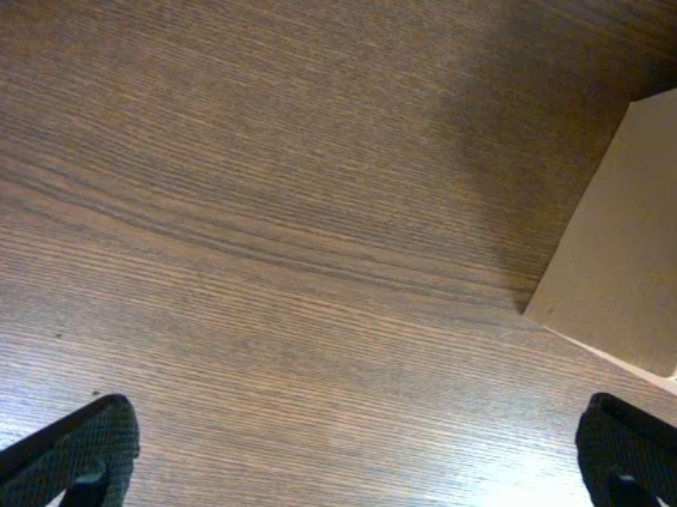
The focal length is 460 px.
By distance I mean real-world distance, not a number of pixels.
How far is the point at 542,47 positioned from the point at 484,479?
0.789 ft

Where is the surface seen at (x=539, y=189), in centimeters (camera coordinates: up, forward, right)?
(3.5, 24.2, 10.9)

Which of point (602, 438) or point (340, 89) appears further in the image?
point (340, 89)

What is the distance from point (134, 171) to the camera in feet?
0.739

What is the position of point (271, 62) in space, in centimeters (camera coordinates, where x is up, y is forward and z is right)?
(9.4, 22.6, -3.2)

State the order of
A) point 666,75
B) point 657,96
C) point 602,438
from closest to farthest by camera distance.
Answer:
1. point 602,438
2. point 657,96
3. point 666,75

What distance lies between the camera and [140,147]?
0.224 meters

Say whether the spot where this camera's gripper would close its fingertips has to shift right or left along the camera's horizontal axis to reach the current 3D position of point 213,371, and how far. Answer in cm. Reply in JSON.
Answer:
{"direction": "left", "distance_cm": 6.8}

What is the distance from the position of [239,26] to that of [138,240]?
11.5 centimetres

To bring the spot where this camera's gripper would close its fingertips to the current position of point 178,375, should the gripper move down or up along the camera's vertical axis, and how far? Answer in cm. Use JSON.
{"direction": "down", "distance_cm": 2.7}

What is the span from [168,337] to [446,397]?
0.149 m

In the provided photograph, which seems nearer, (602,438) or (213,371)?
(602,438)

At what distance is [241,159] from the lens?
0.229 metres

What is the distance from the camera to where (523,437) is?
25.3cm

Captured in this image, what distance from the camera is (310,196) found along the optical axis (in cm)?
23.3

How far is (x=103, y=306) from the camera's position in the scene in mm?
229

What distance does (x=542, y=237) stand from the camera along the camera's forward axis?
9.64 inches

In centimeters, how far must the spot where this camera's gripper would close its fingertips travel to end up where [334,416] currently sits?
15.7

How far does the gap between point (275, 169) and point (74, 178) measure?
94 millimetres

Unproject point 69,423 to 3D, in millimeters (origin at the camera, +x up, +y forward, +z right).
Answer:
(-29, 80, -46)

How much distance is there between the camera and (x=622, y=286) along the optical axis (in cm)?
18.8

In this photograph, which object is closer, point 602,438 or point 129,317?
point 602,438

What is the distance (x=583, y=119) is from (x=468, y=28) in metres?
0.079

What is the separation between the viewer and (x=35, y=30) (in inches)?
8.55

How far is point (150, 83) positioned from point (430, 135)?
13.9 centimetres

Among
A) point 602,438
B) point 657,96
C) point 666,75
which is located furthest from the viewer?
point 666,75

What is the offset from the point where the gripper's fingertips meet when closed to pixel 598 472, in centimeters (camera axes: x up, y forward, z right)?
(-0.9, -1.0, 4.6)
